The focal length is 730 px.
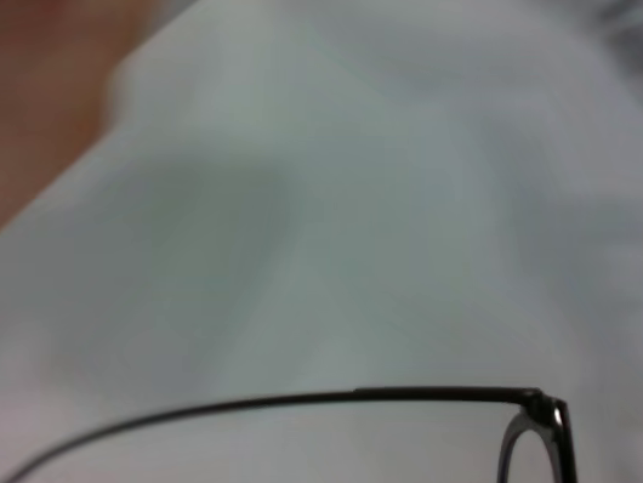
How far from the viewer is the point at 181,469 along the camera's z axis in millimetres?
255

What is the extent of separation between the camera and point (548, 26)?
0.674m

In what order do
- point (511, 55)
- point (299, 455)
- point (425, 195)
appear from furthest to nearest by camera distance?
point (511, 55), point (425, 195), point (299, 455)

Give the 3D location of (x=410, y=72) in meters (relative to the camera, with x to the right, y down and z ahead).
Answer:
(0.062, -0.118, 0.516)

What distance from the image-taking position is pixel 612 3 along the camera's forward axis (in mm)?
675

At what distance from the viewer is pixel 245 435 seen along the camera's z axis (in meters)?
0.273

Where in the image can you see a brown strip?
(17,112)

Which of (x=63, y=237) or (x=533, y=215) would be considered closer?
(x=63, y=237)

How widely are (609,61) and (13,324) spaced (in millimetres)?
605

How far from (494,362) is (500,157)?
0.184 metres

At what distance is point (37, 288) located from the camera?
27.0cm

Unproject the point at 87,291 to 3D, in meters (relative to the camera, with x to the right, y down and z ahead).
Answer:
(-0.088, 0.019, 0.278)

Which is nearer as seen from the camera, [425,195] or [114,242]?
[114,242]

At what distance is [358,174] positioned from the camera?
1.327 ft

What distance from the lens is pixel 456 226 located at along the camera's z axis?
41.7 cm

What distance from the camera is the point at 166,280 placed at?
0.297 meters

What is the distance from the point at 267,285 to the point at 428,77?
10.37 inches

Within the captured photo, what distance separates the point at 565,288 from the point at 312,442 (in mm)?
212
